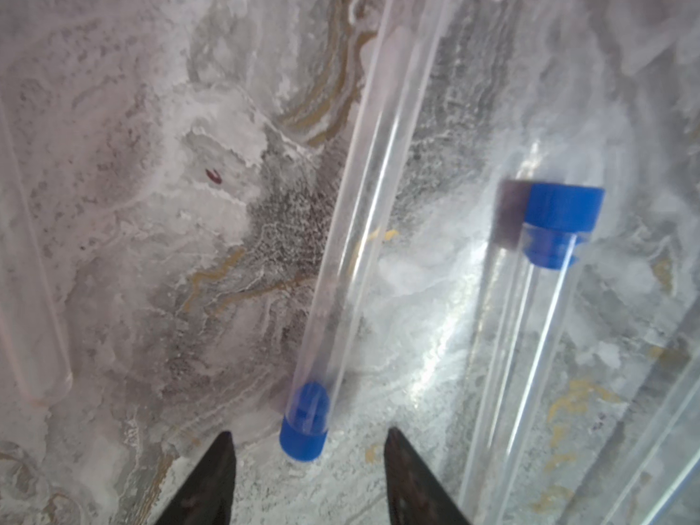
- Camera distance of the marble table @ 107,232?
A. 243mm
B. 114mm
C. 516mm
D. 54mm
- B.
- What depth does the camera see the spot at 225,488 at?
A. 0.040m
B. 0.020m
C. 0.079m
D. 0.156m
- C.
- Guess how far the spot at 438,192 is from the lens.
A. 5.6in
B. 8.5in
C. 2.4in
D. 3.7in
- A.
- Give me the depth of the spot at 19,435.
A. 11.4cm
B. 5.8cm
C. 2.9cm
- A.
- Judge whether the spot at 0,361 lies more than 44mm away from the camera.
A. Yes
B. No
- A.
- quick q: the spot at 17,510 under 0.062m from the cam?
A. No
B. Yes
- A.
